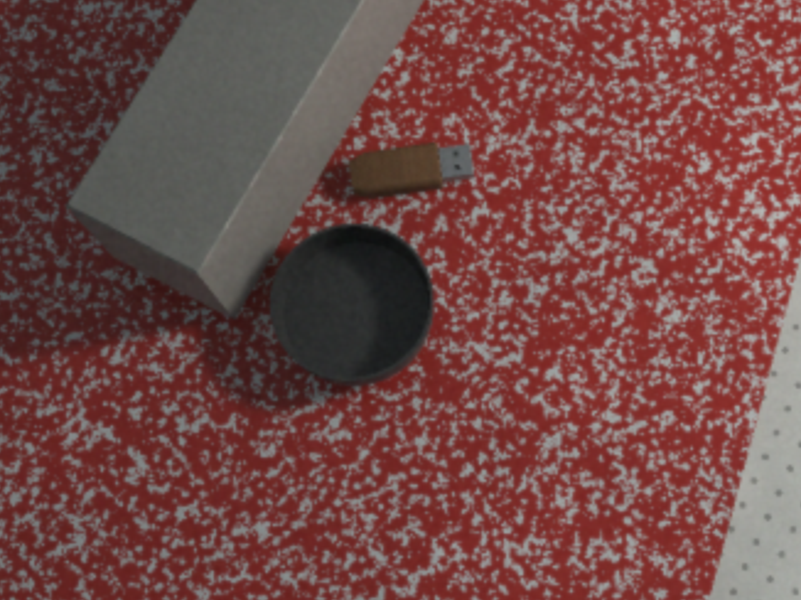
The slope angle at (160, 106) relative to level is 0 deg.
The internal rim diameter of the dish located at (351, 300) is 55mm.
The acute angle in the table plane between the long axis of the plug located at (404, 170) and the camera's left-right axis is 7 deg.
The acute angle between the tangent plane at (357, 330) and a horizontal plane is 0 deg.
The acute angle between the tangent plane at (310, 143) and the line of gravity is 0 deg.
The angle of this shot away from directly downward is 18 deg.
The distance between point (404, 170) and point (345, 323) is 60mm.
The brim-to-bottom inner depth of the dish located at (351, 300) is 13mm.
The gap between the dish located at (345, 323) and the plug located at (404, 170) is 16mm.
